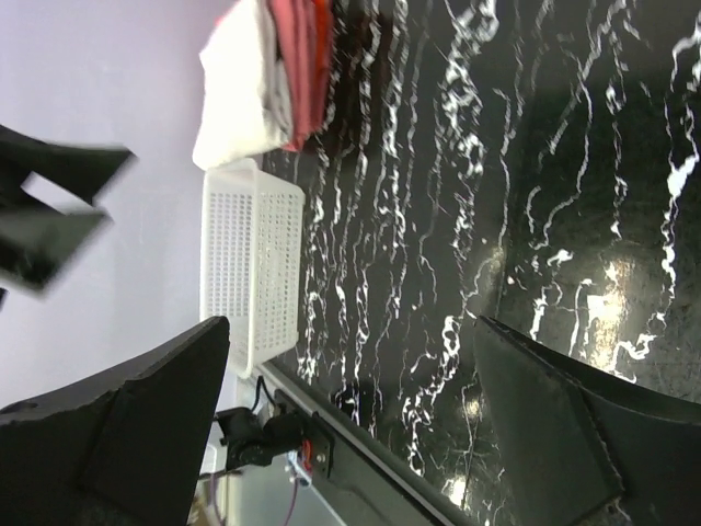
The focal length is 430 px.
hey which is further back, the spot at pixel <615, 230> or the spot at pixel <403, 322> the spot at pixel <403, 322>
Which one is closer up, the spot at pixel <345, 413> or the spot at pixel <490, 258>? the spot at pixel <490, 258>
Camera distance of the spot at pixel <242, 265>? 879 mm
Which is closer: the spot at pixel <355, 31>, the spot at pixel <554, 342>? the spot at pixel <554, 342>
How long would a straight line from the spot at pixel <345, 413> to the spot at pixel <355, 31> be? 551 mm
How long would a straight line from the spot at pixel <403, 322> to the spot at pixel <242, 265> be? 460 mm
How far apart are the spot at pixel <554, 342> and the spot at pixel <490, 258> in real space, point to point? 100 mm
